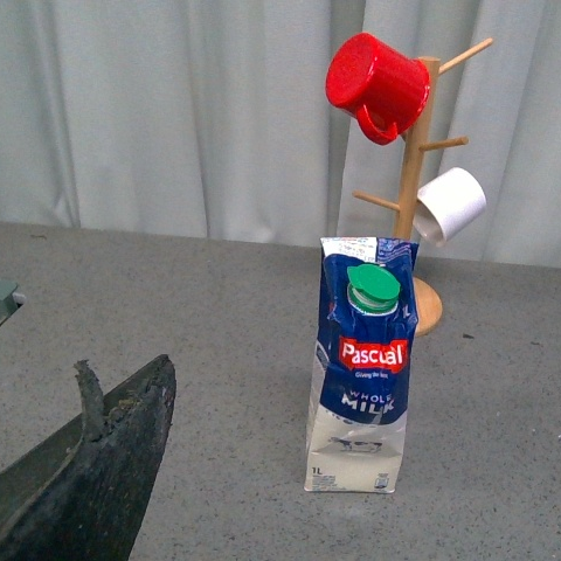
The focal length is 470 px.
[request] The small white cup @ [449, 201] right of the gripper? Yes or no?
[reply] Yes
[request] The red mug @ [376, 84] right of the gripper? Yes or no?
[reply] Yes
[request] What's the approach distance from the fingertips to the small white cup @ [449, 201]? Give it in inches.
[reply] 16.1 inches
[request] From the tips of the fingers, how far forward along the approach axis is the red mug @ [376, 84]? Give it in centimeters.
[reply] 34.7 centimeters
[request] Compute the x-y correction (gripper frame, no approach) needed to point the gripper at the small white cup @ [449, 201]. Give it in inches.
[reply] Right 5.1 inches and down 4.2 inches
